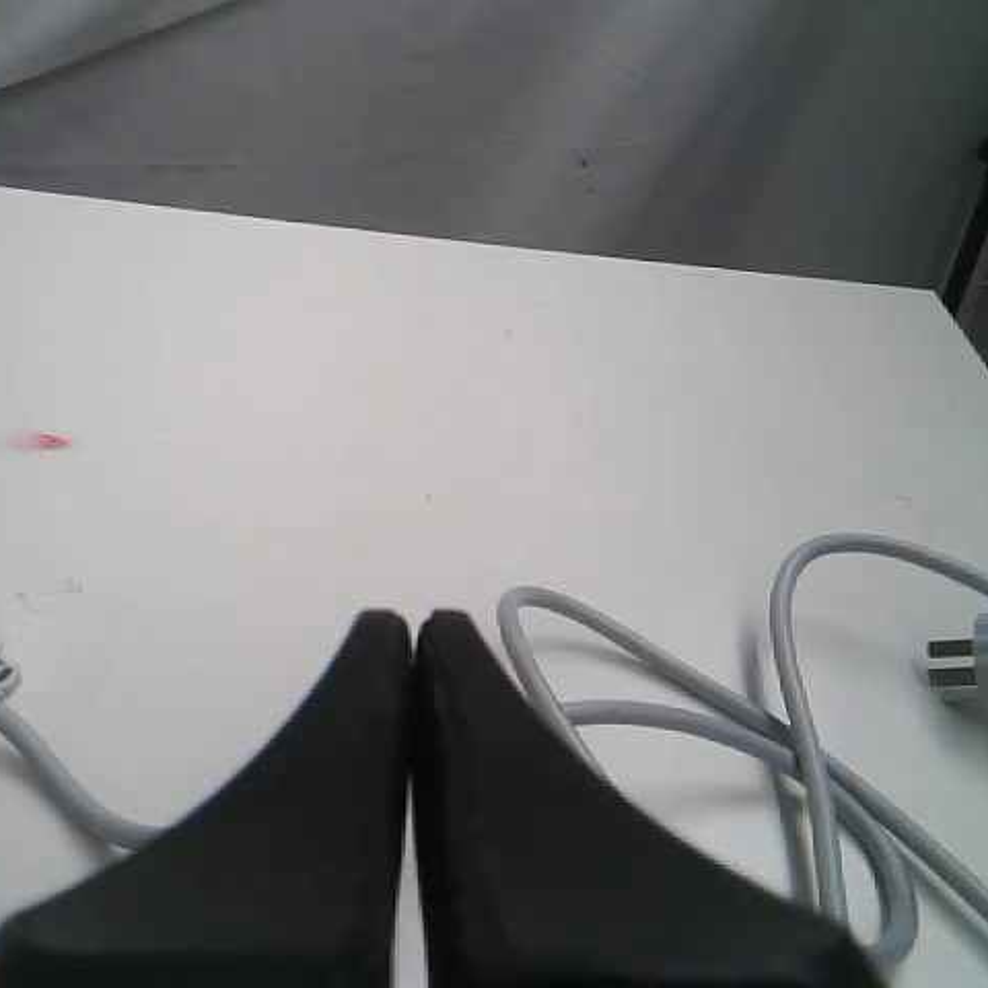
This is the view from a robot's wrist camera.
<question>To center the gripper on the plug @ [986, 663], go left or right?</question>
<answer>Right for the plug @ [986, 663].</answer>
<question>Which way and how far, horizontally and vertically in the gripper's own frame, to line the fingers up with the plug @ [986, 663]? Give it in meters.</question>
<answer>The gripper should go 0.204 meters to the right and 0.120 meters down.</answer>
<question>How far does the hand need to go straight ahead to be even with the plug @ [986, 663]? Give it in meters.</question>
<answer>0.204 meters in the pointing direction.</answer>
